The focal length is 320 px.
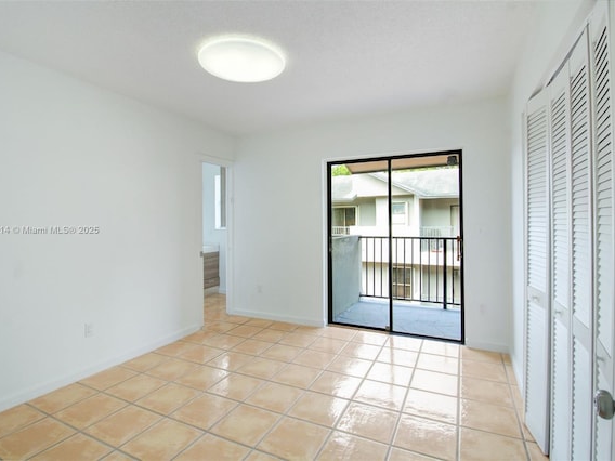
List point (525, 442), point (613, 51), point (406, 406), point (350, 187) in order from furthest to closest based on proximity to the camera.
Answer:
point (350, 187), point (406, 406), point (525, 442), point (613, 51)

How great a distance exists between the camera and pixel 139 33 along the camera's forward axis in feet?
6.80

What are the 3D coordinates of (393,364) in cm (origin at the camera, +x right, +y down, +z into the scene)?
(79, 123, 295)

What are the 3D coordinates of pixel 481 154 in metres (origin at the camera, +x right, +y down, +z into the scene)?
(1.78, -0.78, 3.28)

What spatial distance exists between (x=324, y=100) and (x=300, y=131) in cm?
96

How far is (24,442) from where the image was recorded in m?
1.92

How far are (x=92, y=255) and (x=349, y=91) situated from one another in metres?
2.77

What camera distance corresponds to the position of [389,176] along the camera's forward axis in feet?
12.4

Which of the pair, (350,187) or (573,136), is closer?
(573,136)

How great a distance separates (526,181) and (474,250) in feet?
4.81

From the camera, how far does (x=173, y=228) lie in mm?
3638

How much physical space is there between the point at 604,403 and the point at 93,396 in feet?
9.86

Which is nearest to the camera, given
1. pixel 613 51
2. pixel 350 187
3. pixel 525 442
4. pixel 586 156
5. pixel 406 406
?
pixel 613 51

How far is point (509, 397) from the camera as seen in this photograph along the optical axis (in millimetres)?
2370

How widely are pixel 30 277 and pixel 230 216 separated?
8.10 feet

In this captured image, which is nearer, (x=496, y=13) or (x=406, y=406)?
(x=496, y=13)

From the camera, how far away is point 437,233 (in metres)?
4.06

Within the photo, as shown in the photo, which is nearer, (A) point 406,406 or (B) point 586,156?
(B) point 586,156

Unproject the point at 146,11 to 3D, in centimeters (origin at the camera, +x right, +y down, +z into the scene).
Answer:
(-94, -128, 186)

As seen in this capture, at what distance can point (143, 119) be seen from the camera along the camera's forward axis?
3288mm

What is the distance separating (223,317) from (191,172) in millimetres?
2047

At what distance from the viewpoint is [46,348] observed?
8.25 feet

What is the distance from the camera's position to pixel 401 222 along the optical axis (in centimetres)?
392
